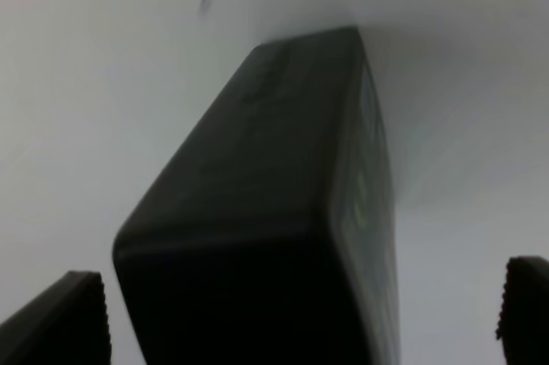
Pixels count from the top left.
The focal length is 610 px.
### Estimate depth: the bottle seen at (x=274, y=204).
a) 0.17m
b) 0.09m
c) 0.05m
b)

### to point at the bottle seen at (x=274, y=204) how must the gripper move in left right and up down
a) 0.01m left; 0.03m up
b) 0.01m left; 0.03m down
a)

